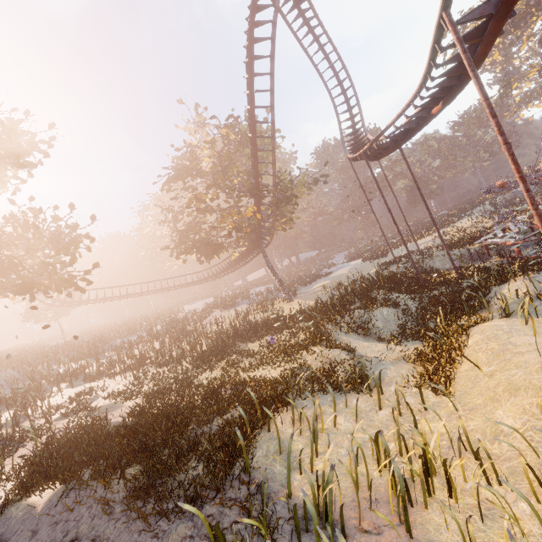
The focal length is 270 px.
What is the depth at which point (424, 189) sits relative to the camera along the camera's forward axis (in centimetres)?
5600

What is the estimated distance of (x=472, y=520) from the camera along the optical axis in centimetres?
434

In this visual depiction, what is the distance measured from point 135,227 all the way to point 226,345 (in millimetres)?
49035

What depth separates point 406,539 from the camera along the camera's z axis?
4.11 metres

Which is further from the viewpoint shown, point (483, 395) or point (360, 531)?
point (483, 395)

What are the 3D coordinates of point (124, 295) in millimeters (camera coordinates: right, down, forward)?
(-19908, 3385, 36719)

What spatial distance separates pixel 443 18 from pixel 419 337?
11.3 metres

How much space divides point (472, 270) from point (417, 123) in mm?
9065

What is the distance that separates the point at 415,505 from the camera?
4.80m

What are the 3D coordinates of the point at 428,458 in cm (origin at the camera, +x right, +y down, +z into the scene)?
(316, 378, 546)

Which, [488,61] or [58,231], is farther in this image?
[488,61]

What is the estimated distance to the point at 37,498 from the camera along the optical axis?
7160mm

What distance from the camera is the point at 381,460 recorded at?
6.11m

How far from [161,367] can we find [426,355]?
1448 cm

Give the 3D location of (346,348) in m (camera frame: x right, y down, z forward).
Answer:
(3.24, 3.31, 11.59)

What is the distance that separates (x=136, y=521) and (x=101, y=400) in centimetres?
1024

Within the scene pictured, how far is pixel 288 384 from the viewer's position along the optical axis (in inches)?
377

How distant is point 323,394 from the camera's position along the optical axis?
920cm

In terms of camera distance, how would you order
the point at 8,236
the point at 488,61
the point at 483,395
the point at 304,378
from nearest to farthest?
the point at 483,395 → the point at 304,378 → the point at 8,236 → the point at 488,61

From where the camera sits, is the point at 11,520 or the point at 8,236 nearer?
the point at 11,520

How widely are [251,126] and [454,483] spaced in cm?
2021

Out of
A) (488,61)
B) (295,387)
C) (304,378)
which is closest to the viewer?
(295,387)

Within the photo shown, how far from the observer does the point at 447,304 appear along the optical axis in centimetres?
1384
